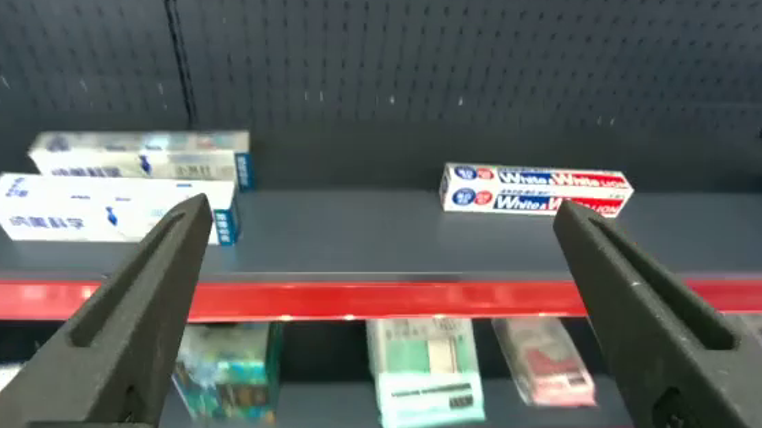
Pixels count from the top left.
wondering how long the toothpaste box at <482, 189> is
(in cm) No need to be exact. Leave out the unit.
20
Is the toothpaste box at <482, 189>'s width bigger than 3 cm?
Yes.
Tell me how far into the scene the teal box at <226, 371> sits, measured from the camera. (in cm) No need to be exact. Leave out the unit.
58
